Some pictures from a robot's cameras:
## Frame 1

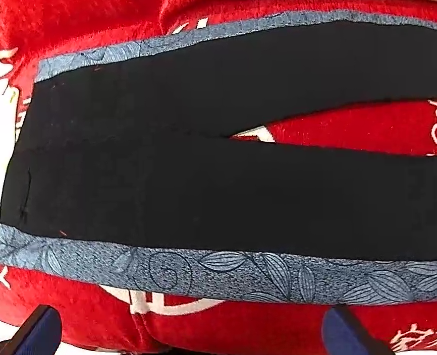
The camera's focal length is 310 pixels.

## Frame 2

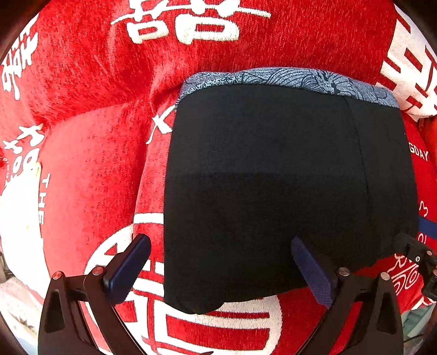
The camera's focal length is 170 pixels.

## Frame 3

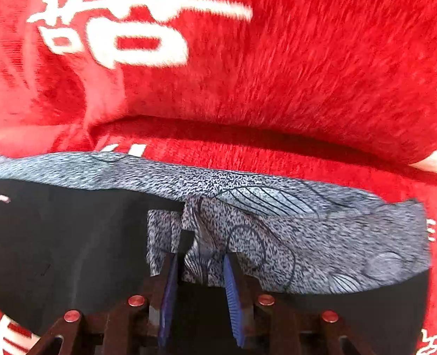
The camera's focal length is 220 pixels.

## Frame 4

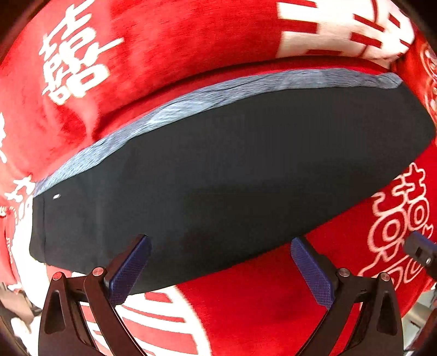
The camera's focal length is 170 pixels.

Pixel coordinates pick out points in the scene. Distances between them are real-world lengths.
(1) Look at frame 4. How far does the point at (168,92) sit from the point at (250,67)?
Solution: 0.129 m
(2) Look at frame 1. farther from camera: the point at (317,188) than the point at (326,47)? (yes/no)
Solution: no
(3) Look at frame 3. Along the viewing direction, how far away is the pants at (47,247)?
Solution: 0.142 m
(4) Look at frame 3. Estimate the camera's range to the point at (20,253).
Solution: 0.139 m
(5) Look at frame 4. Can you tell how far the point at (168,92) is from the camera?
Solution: 0.215 m
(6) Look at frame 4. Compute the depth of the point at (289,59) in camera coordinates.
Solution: 0.196 m
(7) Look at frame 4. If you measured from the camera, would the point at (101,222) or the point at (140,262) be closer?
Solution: the point at (140,262)
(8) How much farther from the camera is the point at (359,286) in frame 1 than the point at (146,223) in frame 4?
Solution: 0.116 m
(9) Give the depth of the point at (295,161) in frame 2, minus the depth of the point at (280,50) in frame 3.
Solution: 0.033 m
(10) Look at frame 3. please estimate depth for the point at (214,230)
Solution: 0.131 m
